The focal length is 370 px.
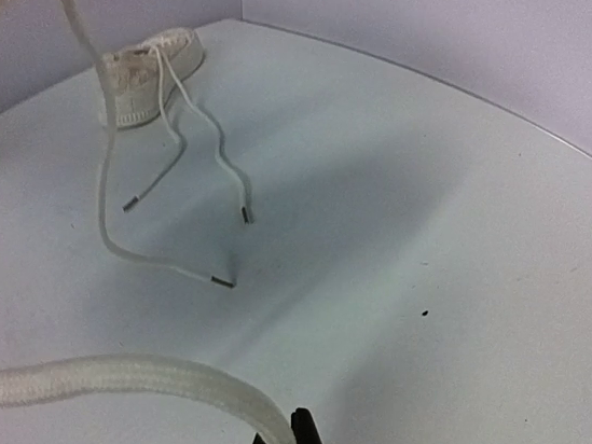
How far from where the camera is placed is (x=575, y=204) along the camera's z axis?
322 mm

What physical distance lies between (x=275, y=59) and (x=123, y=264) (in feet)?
1.33

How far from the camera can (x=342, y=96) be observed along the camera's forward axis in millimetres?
449

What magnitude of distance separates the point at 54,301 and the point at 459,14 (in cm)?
64.5

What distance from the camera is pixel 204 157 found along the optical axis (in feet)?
1.16

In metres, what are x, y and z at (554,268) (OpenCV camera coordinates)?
(0.222, 0.038, 0.264)

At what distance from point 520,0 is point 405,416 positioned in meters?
0.56

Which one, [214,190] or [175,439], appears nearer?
[175,439]

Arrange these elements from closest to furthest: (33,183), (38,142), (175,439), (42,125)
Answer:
(175,439) < (33,183) < (38,142) < (42,125)

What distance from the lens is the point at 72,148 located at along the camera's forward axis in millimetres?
373

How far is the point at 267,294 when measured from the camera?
9.75 inches

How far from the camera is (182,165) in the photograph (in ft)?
1.13

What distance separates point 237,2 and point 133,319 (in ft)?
2.58

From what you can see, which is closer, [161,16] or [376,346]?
[376,346]

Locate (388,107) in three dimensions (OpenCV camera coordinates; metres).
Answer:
(0.114, -0.142, 0.435)

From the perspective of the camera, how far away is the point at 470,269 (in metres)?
0.26

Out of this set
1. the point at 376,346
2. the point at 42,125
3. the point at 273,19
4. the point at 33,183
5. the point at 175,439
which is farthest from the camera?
the point at 273,19

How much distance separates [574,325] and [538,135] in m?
0.29

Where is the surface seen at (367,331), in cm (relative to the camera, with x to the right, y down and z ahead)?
(4.6, 7.0, 22.8)

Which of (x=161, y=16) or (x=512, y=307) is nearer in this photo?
(x=512, y=307)

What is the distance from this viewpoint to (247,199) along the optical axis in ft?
1.02

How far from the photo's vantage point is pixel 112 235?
0.28 meters

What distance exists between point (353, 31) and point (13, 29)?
0.60 metres
